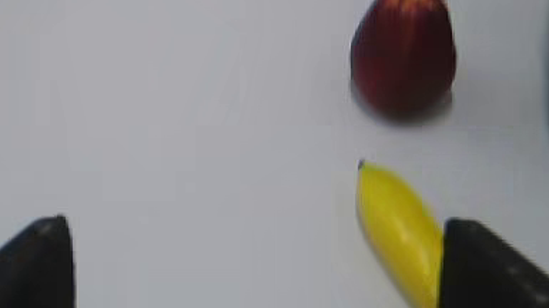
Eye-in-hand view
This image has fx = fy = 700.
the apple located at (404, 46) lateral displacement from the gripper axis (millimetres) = 98 right
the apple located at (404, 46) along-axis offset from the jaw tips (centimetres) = 32.0
